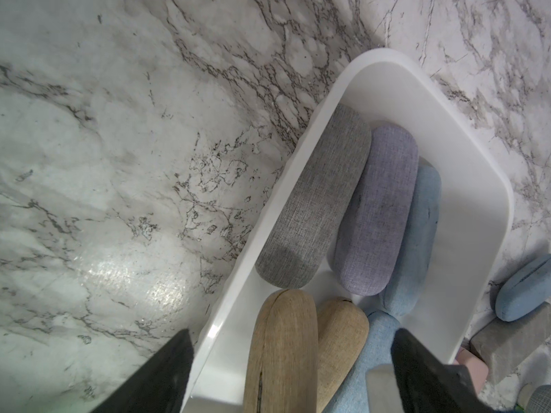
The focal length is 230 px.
Estimate, in the real 3D scene, the distance from the spot at (70, 116) to the spot at (31, 114).
Options: 2.0 centimeters | 0.9 centimeters
2.0 centimeters
Give the depth of the spot at (498, 187) relative to the camera.
Options: 21.7 centimeters | 10.4 centimeters
21.7 centimeters
how far is the spot at (71, 277) from the spot at (498, 187) in real life
Options: 38.1 centimeters | 18.3 centimeters
38.1 centimeters
Length of the straight line joining the spot at (389, 358) and the spot at (487, 114)?
Options: 31.4 centimeters | 19.6 centimeters
31.4 centimeters
Is it the spot at (31, 114) or the spot at (378, 117) that's closer to the camera?
Options: the spot at (378, 117) | the spot at (31, 114)
the spot at (31, 114)
Depth-wise, the spot at (70, 116) or the spot at (487, 114): which comes first?
Options: the spot at (487, 114) | the spot at (70, 116)
the spot at (70, 116)
Tell me the depth offset from the spot at (71, 277) to the spot at (389, 358).
Options: 12.2 centimeters | 24.7 centimeters | 6.1 centimeters
6.1 centimeters
